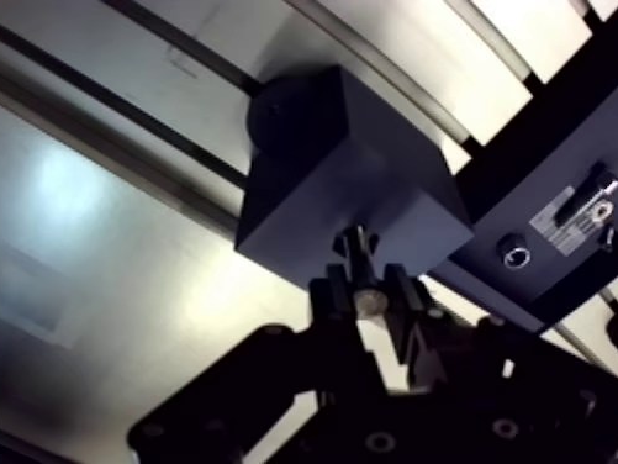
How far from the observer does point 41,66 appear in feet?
0.70

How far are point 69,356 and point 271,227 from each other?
0.28 m

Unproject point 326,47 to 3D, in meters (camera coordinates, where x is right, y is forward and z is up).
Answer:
(0.009, 0.213, 0.087)

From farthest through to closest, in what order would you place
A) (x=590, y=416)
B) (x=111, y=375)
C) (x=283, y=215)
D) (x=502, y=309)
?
(x=111, y=375)
(x=502, y=309)
(x=283, y=215)
(x=590, y=416)

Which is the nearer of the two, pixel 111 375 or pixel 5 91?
pixel 5 91

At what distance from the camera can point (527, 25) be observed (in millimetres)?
201

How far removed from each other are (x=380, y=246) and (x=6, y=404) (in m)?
0.48

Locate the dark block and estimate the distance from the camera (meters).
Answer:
[341, 161], 0.173 meters

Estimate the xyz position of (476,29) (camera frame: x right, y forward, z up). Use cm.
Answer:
(8.5, 21.2, 10.1)

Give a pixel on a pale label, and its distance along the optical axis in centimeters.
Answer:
(560, 220), 26.3 centimeters

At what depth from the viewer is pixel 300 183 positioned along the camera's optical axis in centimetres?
18.0

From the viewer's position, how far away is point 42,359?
365 mm

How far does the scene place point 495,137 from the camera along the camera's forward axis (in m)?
0.25

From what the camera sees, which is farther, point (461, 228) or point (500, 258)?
point (500, 258)

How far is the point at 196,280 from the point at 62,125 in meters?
0.13

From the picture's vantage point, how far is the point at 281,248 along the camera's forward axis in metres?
0.20

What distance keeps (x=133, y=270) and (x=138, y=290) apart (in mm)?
19

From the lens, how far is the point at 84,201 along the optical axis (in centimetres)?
25.4

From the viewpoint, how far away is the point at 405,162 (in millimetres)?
187
